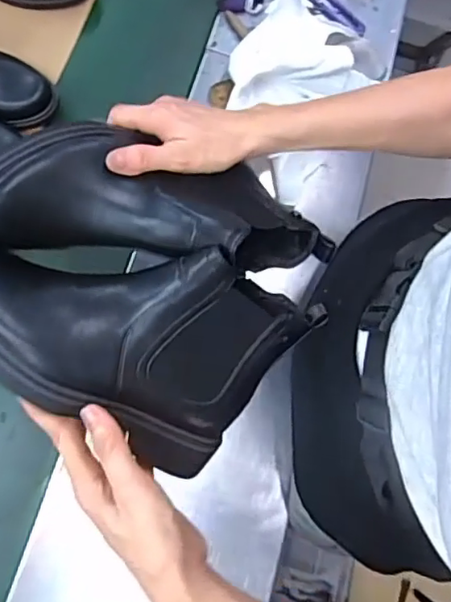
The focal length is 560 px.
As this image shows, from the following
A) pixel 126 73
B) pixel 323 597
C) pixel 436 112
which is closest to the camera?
pixel 436 112

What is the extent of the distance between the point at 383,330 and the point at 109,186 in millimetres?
223

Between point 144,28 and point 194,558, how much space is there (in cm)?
62.5

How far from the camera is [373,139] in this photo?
0.43 meters

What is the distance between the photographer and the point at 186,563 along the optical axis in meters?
0.35

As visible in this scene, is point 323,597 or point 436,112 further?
point 323,597

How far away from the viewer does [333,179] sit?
0.65 m

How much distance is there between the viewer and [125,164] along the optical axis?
40.8 cm

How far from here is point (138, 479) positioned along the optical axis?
35.7cm

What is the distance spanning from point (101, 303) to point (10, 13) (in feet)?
1.68

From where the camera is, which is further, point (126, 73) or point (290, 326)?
point (126, 73)

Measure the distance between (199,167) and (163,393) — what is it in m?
0.17

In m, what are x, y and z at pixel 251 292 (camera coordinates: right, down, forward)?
(0.019, -0.012, 0.465)

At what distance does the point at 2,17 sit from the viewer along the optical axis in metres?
0.68

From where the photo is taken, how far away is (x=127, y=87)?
67.1 centimetres

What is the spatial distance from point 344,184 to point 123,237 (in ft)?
1.05

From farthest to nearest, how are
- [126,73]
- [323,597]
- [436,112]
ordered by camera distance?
[323,597]
[126,73]
[436,112]

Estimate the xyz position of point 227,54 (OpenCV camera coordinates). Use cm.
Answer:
(0.2, -31.1, 65.8)

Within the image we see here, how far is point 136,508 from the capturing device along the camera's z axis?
0.35m

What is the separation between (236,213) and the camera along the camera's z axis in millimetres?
425

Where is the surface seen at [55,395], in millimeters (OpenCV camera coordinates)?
(-117, 60, 389)

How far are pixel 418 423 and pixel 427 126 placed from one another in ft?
0.71
